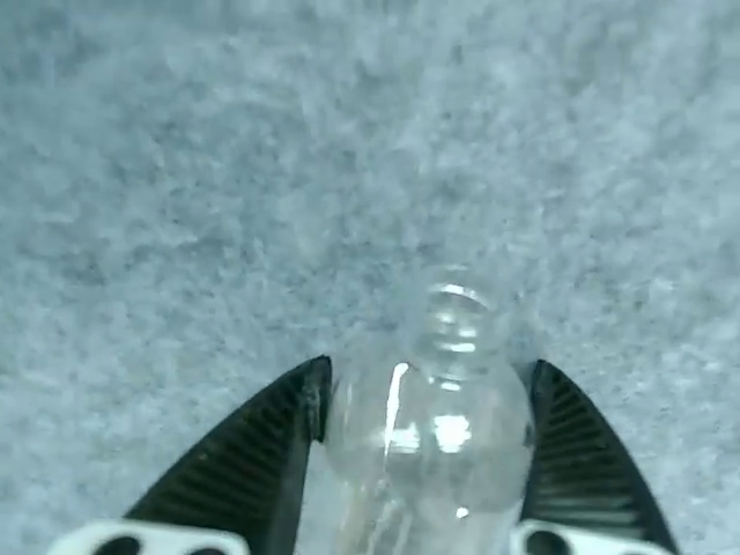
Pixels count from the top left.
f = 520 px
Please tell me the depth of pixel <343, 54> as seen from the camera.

roughly 3.6 inches

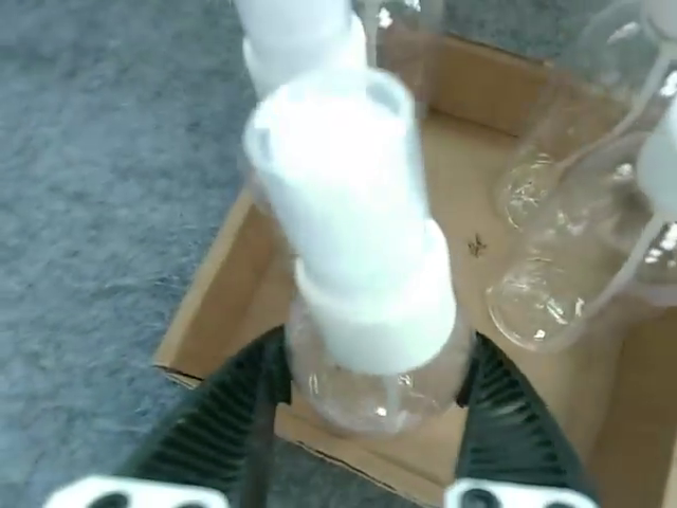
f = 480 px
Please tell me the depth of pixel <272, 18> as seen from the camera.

roughly 3.0 inches

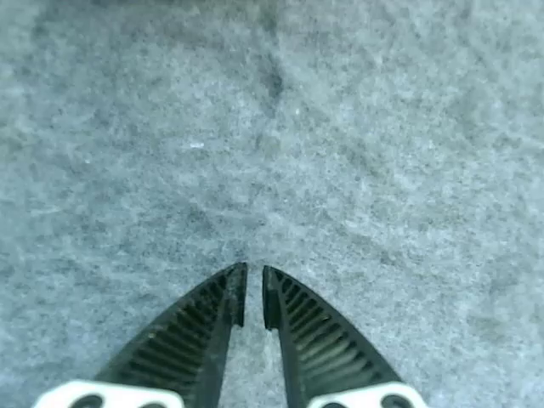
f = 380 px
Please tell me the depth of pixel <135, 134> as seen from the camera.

roughly 5.2 inches

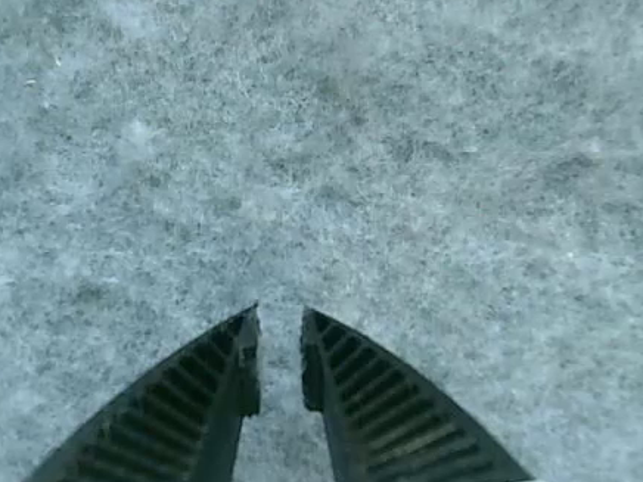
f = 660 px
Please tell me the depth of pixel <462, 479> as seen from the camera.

roughly 3.2 inches

